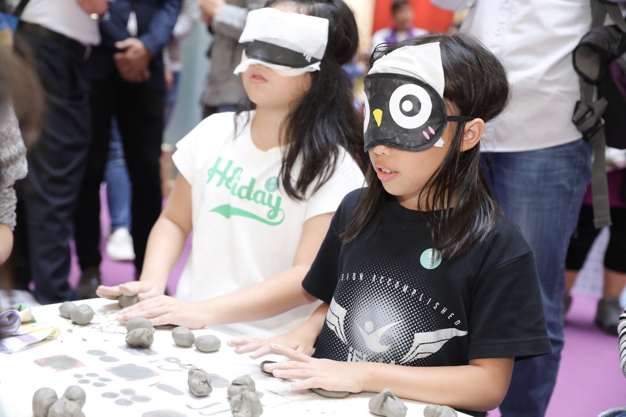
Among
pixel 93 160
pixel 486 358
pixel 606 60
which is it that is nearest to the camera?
pixel 486 358

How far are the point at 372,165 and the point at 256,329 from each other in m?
0.59

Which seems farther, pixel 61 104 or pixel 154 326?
pixel 61 104

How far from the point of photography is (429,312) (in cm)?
120

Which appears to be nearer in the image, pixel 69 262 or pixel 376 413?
pixel 376 413

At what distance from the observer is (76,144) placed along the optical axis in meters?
2.72

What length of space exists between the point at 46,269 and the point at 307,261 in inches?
60.6

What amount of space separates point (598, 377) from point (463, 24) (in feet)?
5.46

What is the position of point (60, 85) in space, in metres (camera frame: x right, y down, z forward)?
(-1.01, -0.49, 2.61)

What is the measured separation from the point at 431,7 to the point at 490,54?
6136 mm

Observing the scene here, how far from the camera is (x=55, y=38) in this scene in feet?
8.45

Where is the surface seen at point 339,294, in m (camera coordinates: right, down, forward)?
(0.05, 0.17, 1.31)

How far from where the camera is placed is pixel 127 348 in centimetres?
118

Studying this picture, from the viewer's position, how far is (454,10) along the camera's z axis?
6.47 ft

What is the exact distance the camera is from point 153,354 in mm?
1166

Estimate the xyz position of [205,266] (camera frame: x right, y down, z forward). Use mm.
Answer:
(-288, 156, 1752)

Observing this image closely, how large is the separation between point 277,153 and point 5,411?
1.00 metres

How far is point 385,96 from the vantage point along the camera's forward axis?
1.21 metres

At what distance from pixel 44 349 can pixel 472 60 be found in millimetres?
937

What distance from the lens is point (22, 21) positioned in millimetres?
2527

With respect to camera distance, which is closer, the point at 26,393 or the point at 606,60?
the point at 26,393

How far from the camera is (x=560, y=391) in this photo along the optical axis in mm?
2607

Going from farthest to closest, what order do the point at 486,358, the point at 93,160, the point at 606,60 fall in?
the point at 93,160 → the point at 606,60 → the point at 486,358
